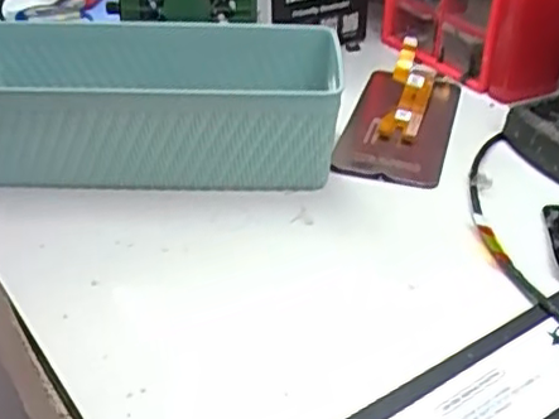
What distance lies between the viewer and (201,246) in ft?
1.420

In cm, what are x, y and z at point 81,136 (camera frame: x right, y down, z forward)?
(-12.2, -4.5, 45.9)

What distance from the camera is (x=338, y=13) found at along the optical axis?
640 millimetres

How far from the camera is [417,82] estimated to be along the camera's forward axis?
1.867 feet

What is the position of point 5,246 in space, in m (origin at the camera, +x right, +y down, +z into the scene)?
(-0.154, 0.021, 0.419)

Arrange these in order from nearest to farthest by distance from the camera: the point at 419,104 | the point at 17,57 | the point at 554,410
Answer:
1. the point at 554,410
2. the point at 17,57
3. the point at 419,104

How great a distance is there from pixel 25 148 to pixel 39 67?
66mm

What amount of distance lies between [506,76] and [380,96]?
6.08 inches

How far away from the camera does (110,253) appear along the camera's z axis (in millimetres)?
415

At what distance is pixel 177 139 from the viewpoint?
1.478ft

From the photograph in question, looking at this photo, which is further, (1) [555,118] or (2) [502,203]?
(1) [555,118]

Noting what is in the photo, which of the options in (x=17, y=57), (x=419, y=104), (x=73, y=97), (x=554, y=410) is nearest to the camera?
(x=554, y=410)

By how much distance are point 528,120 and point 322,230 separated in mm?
166

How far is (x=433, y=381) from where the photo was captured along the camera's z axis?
1.117 feet

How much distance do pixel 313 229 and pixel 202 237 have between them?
0.215 ft

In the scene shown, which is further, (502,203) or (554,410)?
(502,203)

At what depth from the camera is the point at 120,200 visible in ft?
1.517

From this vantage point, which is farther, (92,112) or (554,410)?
(92,112)

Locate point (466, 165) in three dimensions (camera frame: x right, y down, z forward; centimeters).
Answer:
(12.2, -2.8, 49.1)

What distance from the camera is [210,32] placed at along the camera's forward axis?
0.509 metres

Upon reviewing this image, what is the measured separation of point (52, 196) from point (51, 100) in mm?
65

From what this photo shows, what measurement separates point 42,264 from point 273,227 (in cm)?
13.4

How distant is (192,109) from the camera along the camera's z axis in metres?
0.437
